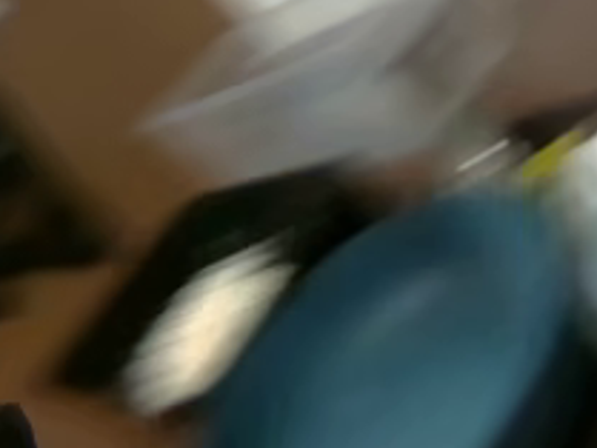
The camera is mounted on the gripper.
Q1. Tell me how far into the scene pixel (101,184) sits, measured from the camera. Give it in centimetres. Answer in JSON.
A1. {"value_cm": 106.2}

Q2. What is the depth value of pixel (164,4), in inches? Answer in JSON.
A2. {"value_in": 43.8}

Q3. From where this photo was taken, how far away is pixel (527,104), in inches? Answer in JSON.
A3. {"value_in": 21.9}

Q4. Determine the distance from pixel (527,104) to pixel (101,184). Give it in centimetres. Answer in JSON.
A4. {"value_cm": 61.4}

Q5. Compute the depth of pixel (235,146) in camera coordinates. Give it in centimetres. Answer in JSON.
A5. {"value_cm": 77.0}

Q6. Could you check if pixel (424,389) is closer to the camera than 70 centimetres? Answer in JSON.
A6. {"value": true}

